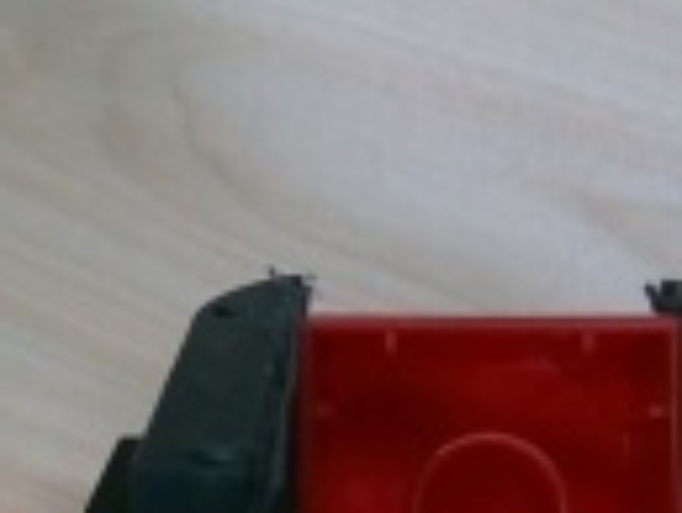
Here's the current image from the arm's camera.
Operator: I want to know how far point (x=219, y=330) is from the camera. In centimetres, please. A rough figure will do. Tell me briefly.
Robot: The camera's distance to point (x=219, y=330) comes out to 9 centimetres.
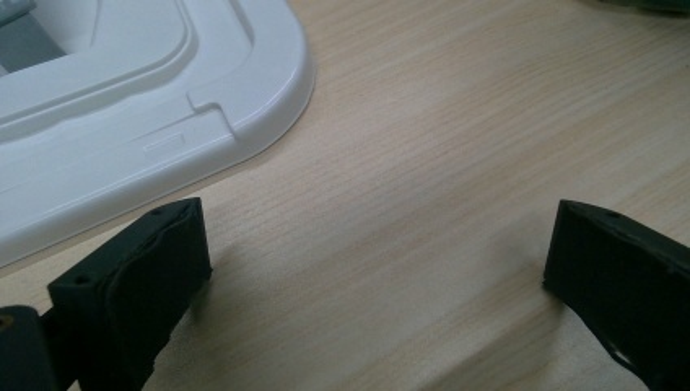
Operator: I want to know how far point (x=663, y=44) is from the camera. In centimetres, please. A rough figure will do. Tell me briefly.
Robot: The camera's distance to point (x=663, y=44) comes out to 14 centimetres.
